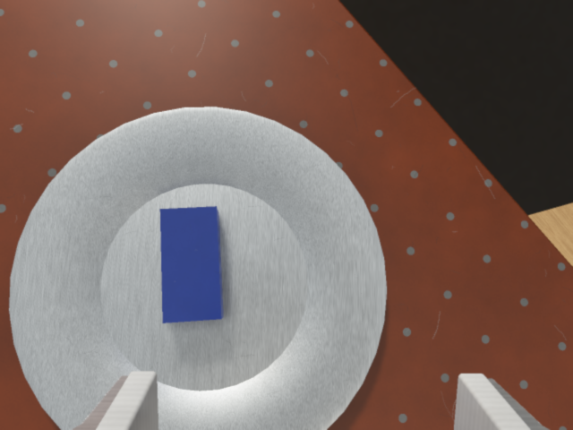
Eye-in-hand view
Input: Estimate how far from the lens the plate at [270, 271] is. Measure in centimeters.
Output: About 28 cm
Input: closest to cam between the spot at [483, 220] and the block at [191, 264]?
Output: The block at [191, 264]
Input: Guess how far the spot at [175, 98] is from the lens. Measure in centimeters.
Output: About 30 cm
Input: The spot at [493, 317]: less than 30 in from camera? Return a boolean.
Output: True
